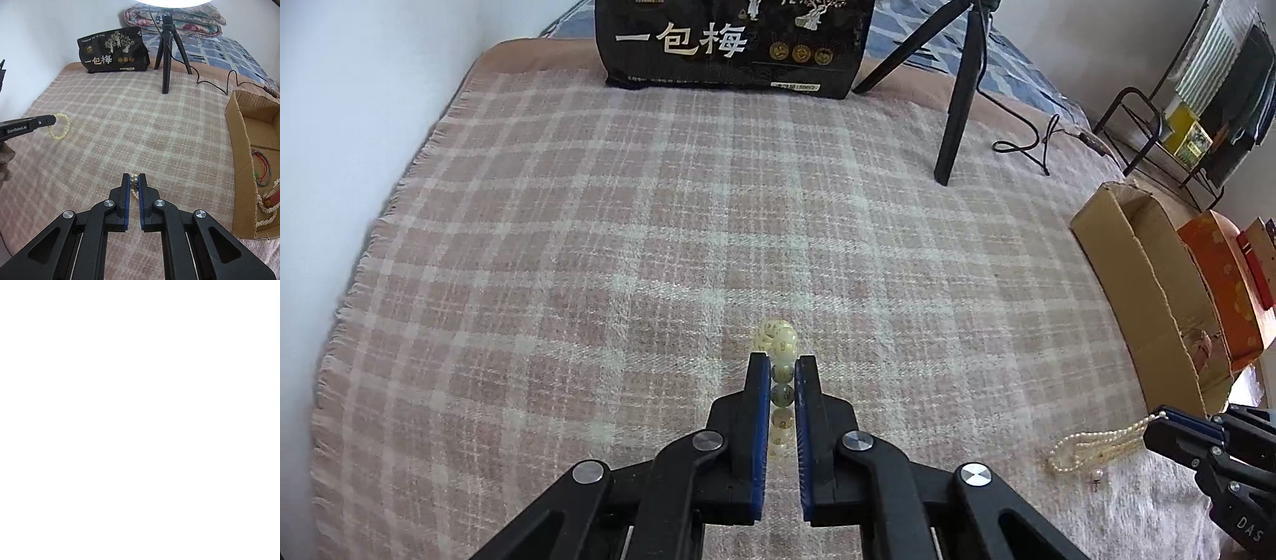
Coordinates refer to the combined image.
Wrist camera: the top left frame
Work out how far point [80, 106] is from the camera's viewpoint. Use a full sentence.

Point [80, 106] has a depth from the camera of 31.4 centimeters.

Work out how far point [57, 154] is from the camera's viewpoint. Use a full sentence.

Point [57, 154] has a depth from the camera of 23.8 centimeters.

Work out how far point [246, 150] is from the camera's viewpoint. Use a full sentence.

Point [246, 150] has a depth from the camera of 14.0 centimeters.

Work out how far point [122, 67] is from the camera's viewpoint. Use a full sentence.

Point [122, 67] has a depth from the camera of 37.5 centimeters.

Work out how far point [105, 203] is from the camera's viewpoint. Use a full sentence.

Point [105, 203] has a depth from the camera of 7.0 centimeters.

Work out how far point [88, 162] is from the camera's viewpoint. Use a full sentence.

Point [88, 162] has a depth from the camera of 22.2 centimeters.

